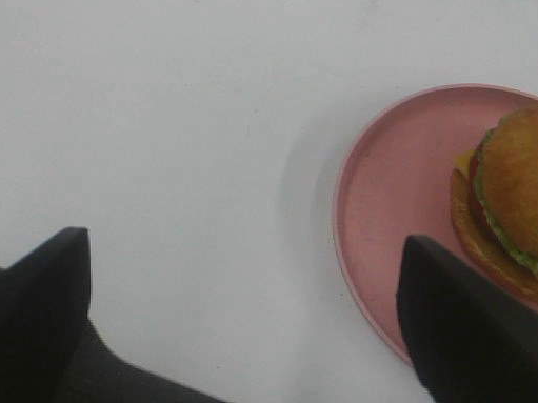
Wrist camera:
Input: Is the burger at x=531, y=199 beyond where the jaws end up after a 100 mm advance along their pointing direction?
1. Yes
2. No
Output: 1.
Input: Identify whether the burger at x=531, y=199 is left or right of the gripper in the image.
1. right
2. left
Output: 1.
